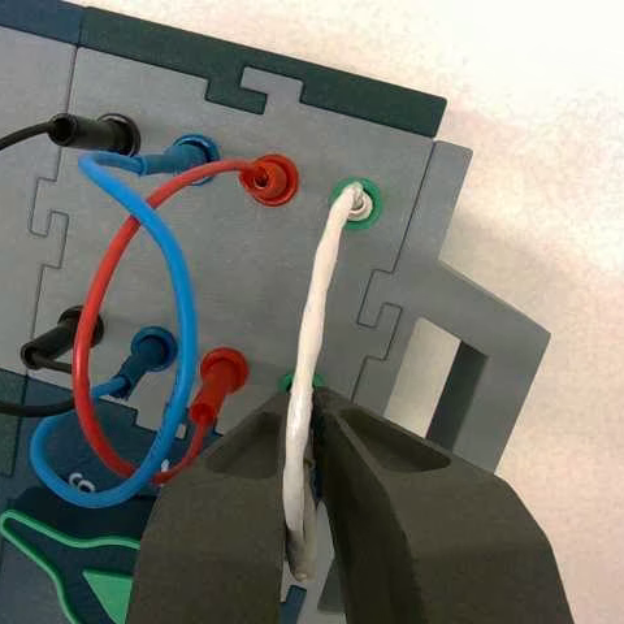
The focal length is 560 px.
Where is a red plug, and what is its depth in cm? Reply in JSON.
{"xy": [269, 181], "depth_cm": 14.4}
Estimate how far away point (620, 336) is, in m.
0.232
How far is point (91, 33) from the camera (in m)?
0.150
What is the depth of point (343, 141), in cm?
14.7
